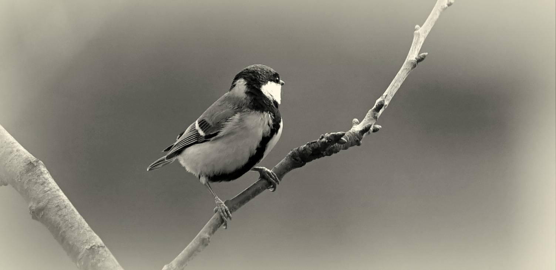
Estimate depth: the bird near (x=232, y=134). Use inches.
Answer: 13.8 in or so.
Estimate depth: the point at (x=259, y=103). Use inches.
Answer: 13.7 in or so.
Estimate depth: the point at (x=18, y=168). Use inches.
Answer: 11.5 in or so.
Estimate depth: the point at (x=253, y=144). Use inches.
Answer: 13.5 in or so.
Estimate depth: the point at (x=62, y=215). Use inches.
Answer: 11.1 in or so.
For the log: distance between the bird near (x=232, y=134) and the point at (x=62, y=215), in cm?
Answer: I get 11.8 cm.
